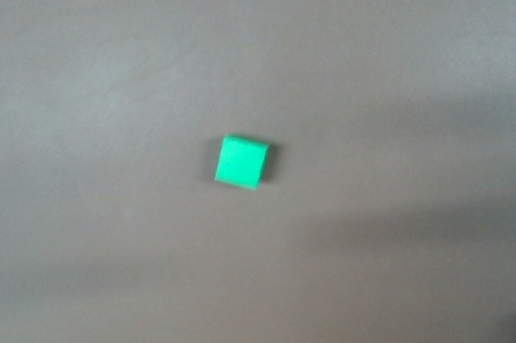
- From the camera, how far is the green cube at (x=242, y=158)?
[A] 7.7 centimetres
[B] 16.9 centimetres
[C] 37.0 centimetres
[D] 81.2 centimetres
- [C]
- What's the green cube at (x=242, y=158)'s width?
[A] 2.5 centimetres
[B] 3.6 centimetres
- [B]
